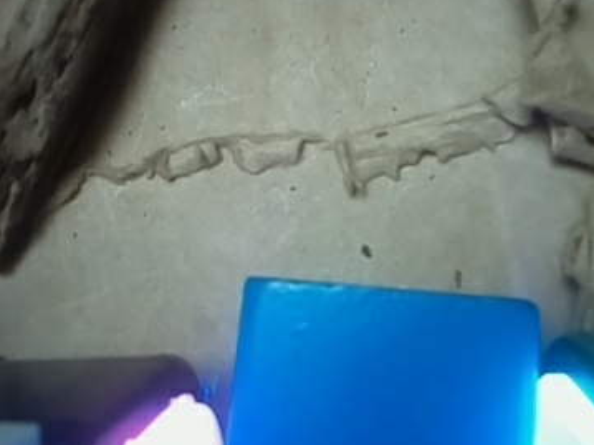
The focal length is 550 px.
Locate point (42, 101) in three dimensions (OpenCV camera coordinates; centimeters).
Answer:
(-3.1, -1.5, 6.8)

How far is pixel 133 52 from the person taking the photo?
74 mm

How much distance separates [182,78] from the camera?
72 millimetres

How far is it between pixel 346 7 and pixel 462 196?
29mm

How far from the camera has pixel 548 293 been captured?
0.06 m

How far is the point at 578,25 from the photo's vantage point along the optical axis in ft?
0.20

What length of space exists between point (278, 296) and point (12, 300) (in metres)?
0.04

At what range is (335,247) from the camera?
0.221 ft

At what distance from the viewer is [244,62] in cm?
7.1

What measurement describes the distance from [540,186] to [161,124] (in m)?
0.05

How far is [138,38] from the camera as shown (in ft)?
0.24

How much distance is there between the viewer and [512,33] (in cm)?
6.6

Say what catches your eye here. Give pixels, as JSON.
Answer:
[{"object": "blue block", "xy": [384, 421]}]

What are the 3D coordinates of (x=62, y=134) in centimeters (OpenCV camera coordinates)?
(-3.0, -1.1, 7.2)
